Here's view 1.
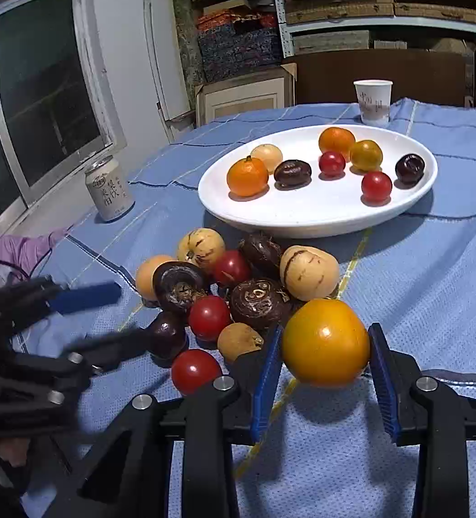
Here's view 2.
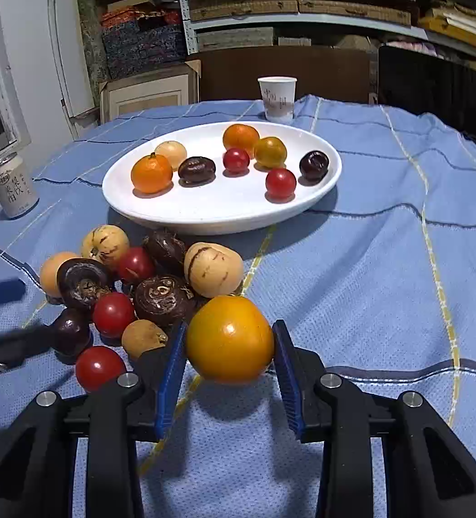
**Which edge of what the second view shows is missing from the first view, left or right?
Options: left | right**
right

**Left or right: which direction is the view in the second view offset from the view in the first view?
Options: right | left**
right

